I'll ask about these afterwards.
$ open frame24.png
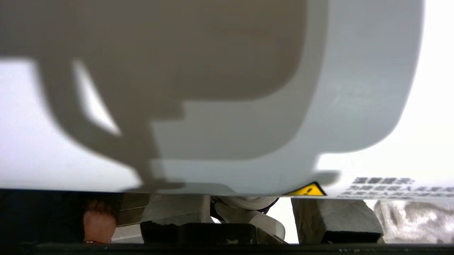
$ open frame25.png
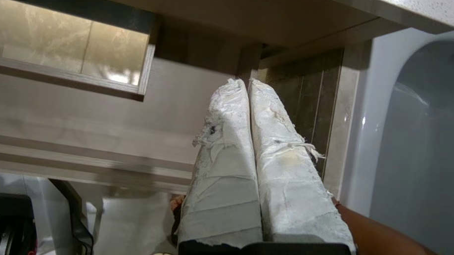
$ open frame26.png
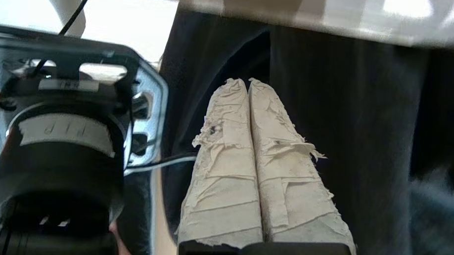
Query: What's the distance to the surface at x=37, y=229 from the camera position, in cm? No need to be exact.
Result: 18 cm
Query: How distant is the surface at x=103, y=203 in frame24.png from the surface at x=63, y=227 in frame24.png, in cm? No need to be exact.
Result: 10 cm
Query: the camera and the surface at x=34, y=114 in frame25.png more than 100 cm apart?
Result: nope
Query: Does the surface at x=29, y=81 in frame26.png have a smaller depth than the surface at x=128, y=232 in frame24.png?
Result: yep
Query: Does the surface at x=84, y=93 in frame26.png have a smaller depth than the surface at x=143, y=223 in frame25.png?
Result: yep
